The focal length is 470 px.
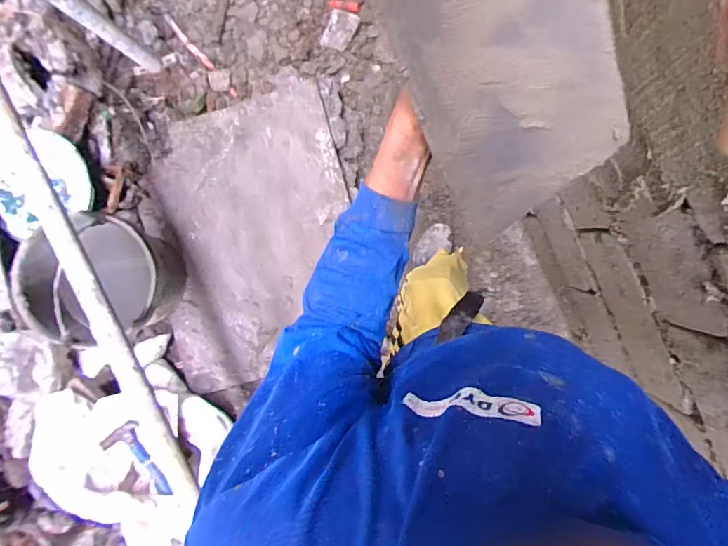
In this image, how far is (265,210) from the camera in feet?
4.601

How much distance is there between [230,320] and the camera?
1438 millimetres

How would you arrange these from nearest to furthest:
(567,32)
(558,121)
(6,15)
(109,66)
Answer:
1. (567,32)
2. (558,121)
3. (6,15)
4. (109,66)

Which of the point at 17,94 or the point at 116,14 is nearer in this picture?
the point at 17,94

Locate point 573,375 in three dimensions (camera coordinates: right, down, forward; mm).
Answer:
(175, 86, 393)

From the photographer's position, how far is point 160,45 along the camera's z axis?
1425 mm

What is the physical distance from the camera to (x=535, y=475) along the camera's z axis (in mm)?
257

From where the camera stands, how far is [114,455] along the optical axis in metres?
1.187

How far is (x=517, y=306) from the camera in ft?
5.014

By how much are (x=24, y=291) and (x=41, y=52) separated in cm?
64.2

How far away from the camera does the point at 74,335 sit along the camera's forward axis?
1.151 metres

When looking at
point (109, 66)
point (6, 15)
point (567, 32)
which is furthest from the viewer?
point (109, 66)

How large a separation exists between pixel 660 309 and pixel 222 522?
88.4cm

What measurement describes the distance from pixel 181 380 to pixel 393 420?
1310mm

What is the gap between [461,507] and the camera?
0.236 meters

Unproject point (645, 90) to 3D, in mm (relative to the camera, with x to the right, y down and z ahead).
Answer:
(378, -246, 634)

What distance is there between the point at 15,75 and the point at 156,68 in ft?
1.121

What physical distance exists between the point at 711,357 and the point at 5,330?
5.783 ft

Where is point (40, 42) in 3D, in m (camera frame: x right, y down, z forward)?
(-0.859, -0.612, 1.250)

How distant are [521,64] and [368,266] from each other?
0.207 m

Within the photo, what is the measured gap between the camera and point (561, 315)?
1.520m

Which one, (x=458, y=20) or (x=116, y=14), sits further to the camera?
(x=116, y=14)

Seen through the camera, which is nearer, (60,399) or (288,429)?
(288,429)
